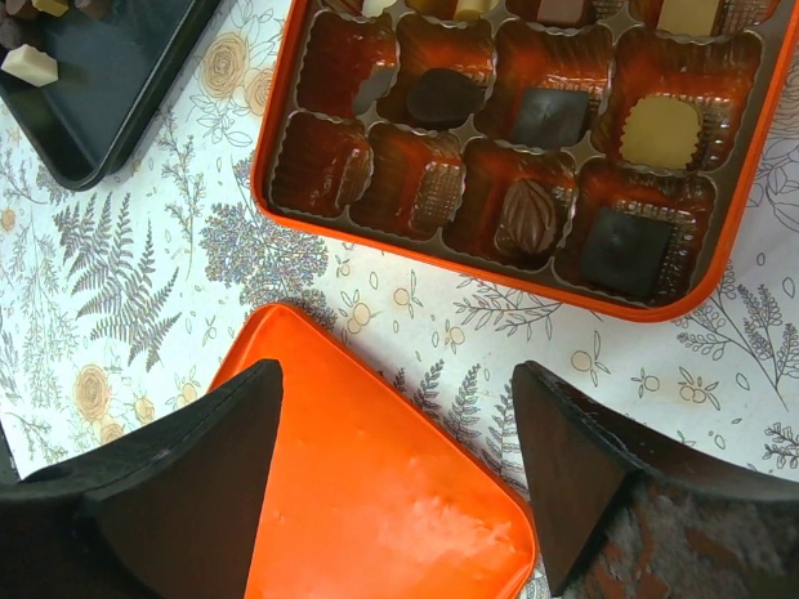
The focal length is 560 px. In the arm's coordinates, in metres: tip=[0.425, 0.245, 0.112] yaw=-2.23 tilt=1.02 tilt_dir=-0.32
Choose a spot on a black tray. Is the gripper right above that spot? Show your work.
Black tray: at (119, 53)
Going straight down, the gripper lands at: (514, 359)
Error right in the picture ≈ -0.274 m
Error up in the picture ≈ 0.205 m
Picture right, in the arm's axes = (cos(yaw), sin(yaw)) = (cos(-2.23), sin(-2.23)) = (-0.612, -0.790)
Picture up, in the arm's axes = (-sin(yaw), cos(yaw)) = (0.790, -0.612)
Move = error right * picture right + error up * picture up = -0.274 * (-0.612, -0.790) + 0.205 * (0.790, -0.612) = (0.330, 0.091) m
Target = tip + move = (0.425, 0.245) + (0.330, 0.091) = (0.755, 0.336) m
Length of the move = sqrt(0.330^2 + 0.091^2) = 0.342 m
Lined up (within 0.02 m)? 0.342 >= 0.02, so no
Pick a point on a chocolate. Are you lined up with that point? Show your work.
Chocolate: at (445, 97)
Going straight down, the gripper lands at: (514, 359)
Error right in the picture ≈ -0.018 m
Error up in the picture ≈ 0.109 m
Picture right, in the arm's axes = (cos(yaw), sin(yaw)) = (cos(-2.23), sin(-2.23)) = (-0.612, -0.790)
Picture up, in the arm's axes = (-sin(yaw), cos(yaw)) = (0.790, -0.612)
Move = error right * picture right + error up * picture up = -0.018 * (-0.612, -0.790) + 0.109 * (0.790, -0.612) = (0.097, -0.052) m
Target = tip + move = (0.425, 0.245) + (0.097, -0.052) = (0.522, 0.193) m
Length of the move = sqrt(0.097^2 + (-0.052)^2) = 0.110 m
Lined up (within 0.02 m)? 0.110 >= 0.02, so no
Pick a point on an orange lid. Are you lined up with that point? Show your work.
Orange lid: at (396, 528)
Going straight down, the gripper lands at: (514, 359)
Error right in the picture ≈ -0.057 m
Error up in the picture ≈ -0.081 m
Picture right, in the arm's axes = (cos(yaw), sin(yaw)) = (cos(-2.23), sin(-2.23)) = (-0.612, -0.790)
Picture up, in the arm's axes = (-sin(yaw), cos(yaw)) = (0.790, -0.612)
Move = error right * picture right + error up * picture up = -0.057 * (-0.612, -0.790) + (-0.081) * (0.790, -0.612) = (-0.029, 0.095) m
Target = tip + move = (0.425, 0.245) + (-0.029, 0.095) = (0.396, 0.340) m
Length of the move = sqrt((-0.029)^2 + 0.095^2) = 0.099 m
Lined up (within 0.02 m)? 0.099 >= 0.02, so no
